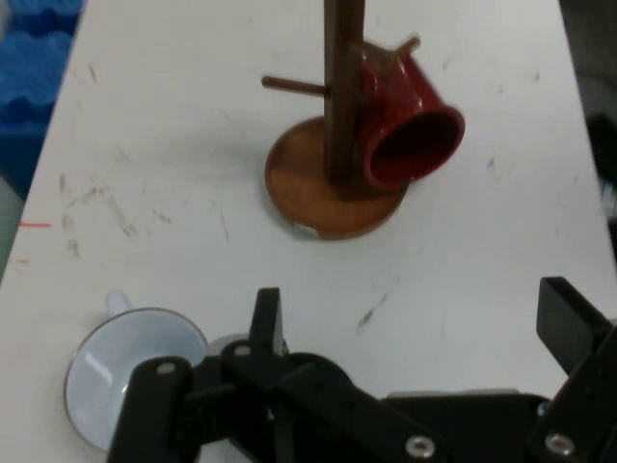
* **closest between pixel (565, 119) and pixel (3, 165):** Pixel (565, 119).
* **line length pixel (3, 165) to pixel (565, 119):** 70.8cm.
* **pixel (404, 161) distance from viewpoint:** 57.7cm.
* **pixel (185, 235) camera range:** 58.9cm.
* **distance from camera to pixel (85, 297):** 56.0cm.
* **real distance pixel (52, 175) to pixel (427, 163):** 39.2cm.
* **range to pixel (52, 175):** 62.5cm.
